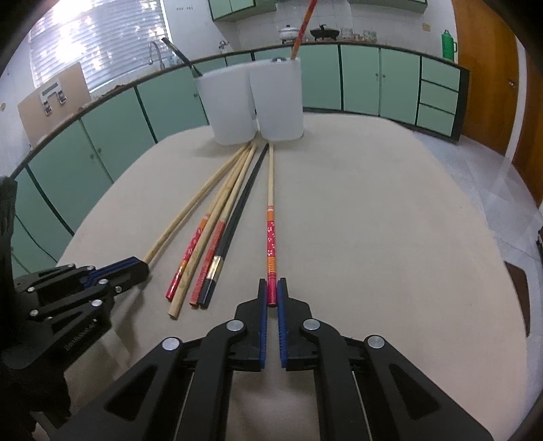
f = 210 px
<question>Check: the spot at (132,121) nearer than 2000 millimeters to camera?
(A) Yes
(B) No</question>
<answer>(A) Yes</answer>
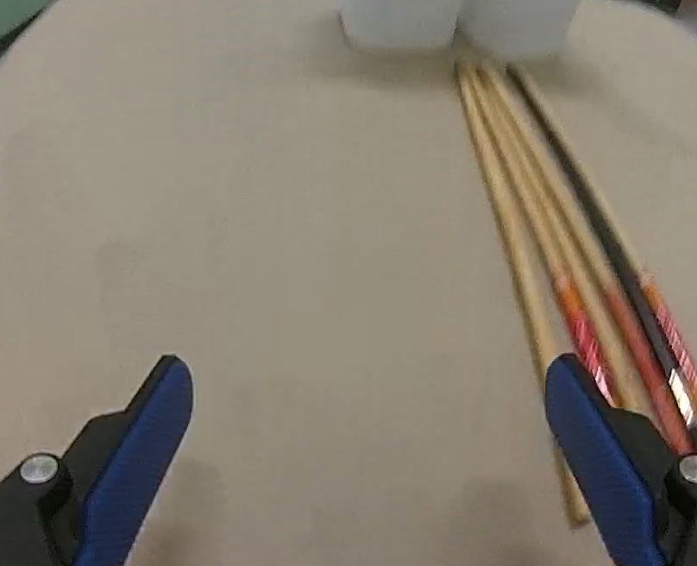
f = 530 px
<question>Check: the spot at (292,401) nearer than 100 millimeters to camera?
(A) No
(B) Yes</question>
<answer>(A) No</answer>
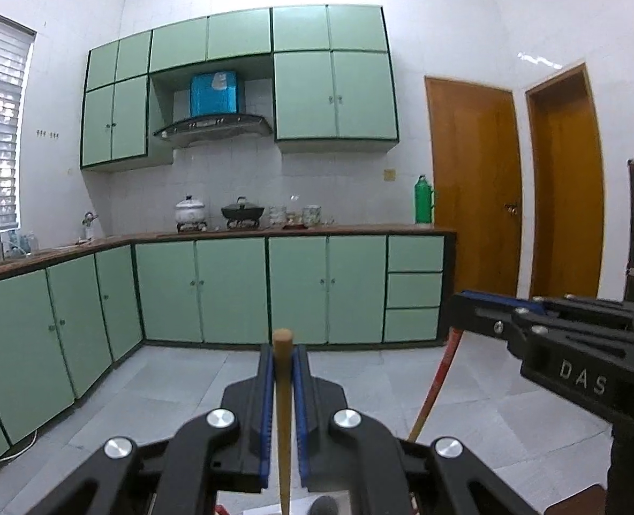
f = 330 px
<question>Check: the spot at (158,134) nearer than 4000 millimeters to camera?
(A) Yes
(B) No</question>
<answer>(A) Yes</answer>
